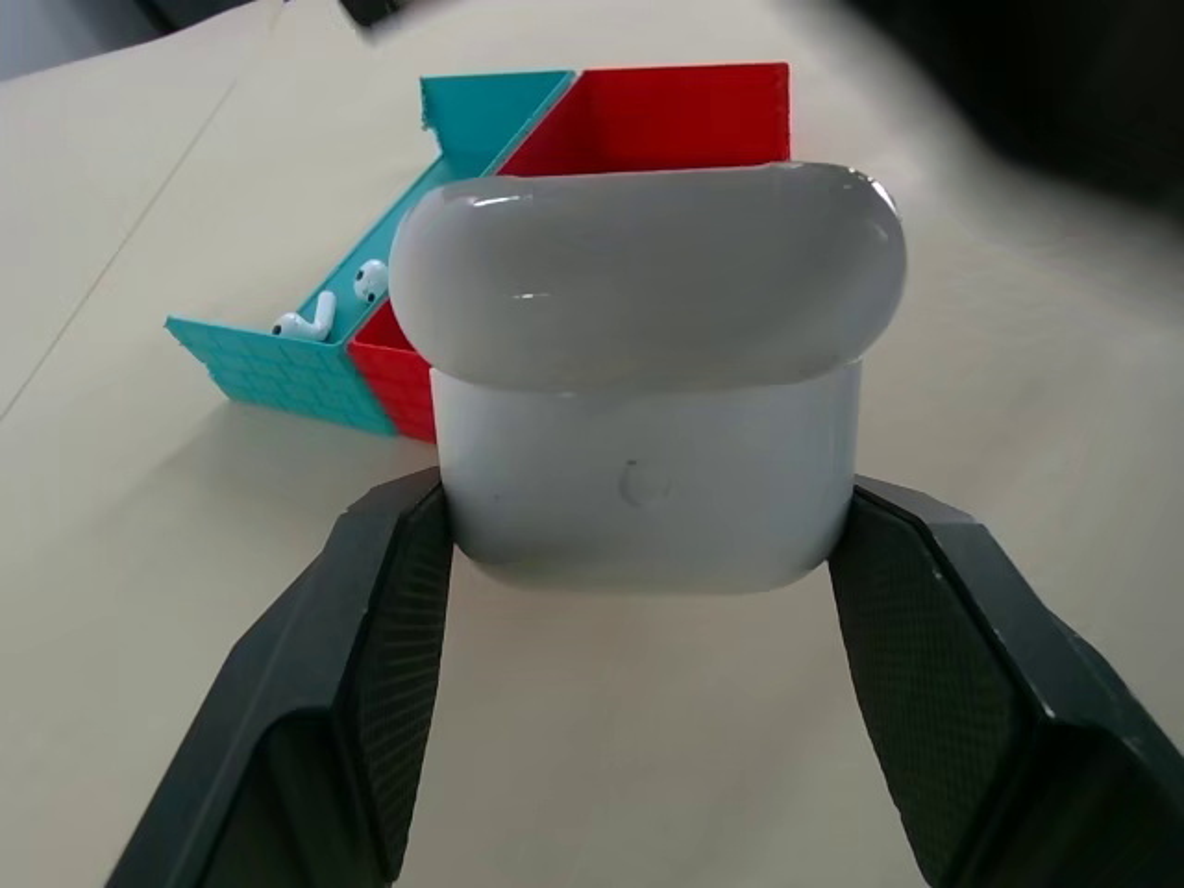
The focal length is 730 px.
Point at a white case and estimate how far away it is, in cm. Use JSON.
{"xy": [652, 391], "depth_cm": 8.1}
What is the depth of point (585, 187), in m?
0.078
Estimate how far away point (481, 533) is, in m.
0.089
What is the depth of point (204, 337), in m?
0.272
